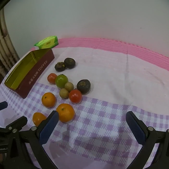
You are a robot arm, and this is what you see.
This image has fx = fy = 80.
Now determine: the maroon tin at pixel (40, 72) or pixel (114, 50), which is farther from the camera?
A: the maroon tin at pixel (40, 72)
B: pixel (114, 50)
B
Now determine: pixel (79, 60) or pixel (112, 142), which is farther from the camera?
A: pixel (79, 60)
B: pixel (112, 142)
A
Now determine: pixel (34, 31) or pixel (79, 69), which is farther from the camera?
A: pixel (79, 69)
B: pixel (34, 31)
B
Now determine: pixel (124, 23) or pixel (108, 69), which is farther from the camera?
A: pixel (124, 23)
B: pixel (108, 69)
A
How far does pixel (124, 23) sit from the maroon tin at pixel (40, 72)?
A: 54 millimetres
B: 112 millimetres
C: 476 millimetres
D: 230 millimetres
C
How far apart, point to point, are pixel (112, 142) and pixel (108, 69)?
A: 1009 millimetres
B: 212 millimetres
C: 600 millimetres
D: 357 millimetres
B
